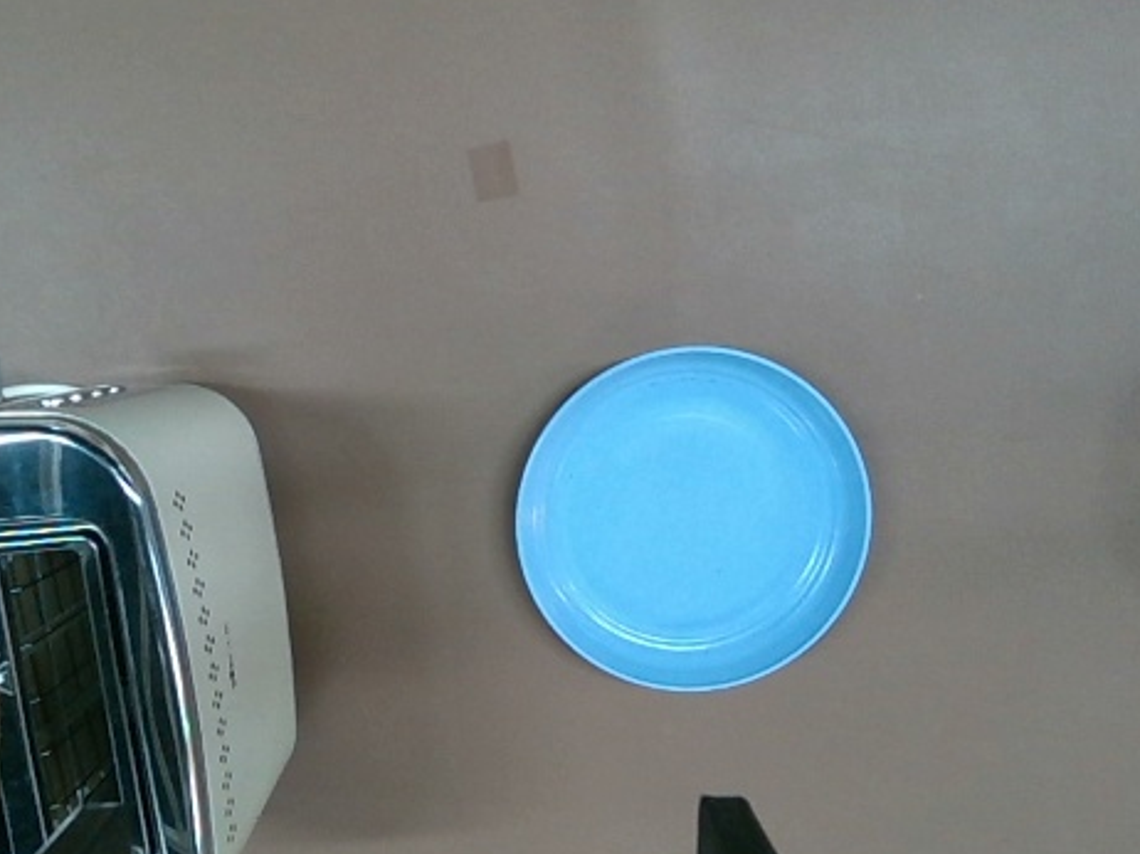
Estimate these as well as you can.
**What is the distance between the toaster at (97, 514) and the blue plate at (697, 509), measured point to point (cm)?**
32.5 centimetres

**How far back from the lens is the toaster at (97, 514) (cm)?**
38.1 centimetres

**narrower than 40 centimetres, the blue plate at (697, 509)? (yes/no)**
yes

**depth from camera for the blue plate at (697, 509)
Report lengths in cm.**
55.0 centimetres

